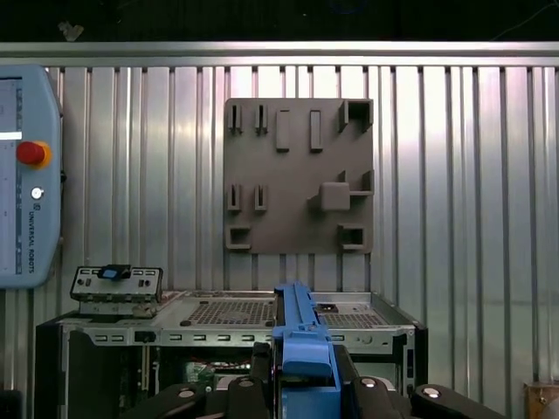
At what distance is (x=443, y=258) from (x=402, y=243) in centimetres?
6.3

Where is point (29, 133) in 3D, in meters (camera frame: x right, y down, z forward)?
(-0.328, -0.105, 0.448)

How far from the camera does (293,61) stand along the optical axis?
0.49 metres

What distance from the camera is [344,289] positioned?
48.4 centimetres

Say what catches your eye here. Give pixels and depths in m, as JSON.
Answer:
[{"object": "teach pendant", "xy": [26, 175], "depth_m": 0.444}]

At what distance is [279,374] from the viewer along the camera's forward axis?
0.412 ft

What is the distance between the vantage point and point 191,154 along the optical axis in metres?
0.49

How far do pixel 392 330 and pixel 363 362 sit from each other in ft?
0.14

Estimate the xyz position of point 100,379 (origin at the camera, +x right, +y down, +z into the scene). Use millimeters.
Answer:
(-209, 193, 398)

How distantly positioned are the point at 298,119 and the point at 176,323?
304 mm

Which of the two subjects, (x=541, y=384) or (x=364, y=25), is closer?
(x=541, y=384)

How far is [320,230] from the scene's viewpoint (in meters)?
0.48

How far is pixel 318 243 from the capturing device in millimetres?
480

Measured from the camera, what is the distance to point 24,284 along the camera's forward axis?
1.453 ft

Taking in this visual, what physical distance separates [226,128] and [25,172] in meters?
0.27

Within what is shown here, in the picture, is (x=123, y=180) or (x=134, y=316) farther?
(x=123, y=180)

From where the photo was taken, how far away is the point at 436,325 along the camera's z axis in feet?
1.60
